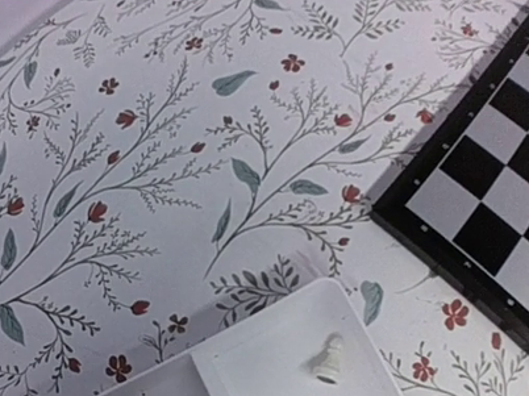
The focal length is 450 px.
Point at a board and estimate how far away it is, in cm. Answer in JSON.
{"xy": [525, 203], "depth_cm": 22.0}
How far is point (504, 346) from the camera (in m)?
0.216
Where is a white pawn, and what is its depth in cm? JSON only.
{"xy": [329, 362], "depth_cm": 23.3}
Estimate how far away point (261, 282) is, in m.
0.256
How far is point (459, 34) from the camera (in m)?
0.281
